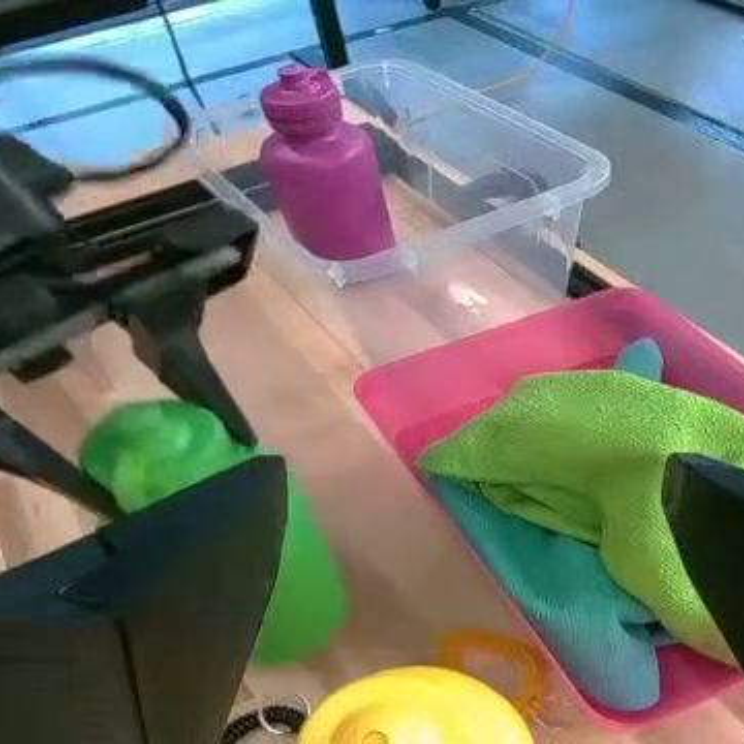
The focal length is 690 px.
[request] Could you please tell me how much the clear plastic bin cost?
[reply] The photo can't show its price.
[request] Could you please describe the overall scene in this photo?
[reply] A wooden work surface holds a clear plastic bin with a purple bottle in it and a pink tray with green and teal cloths. Black gripper parts reach in from the left and the edges, with one pair of fingers around a green bottle-like object. A round yellow object sits at the bottom, and a grey floor is visible in the background.
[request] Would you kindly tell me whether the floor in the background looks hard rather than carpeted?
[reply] Yes, the floor looks hard and smooth.
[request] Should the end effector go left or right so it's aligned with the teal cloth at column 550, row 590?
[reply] Measured against the claw, the teal cloth at column 550, row 590 lies right.
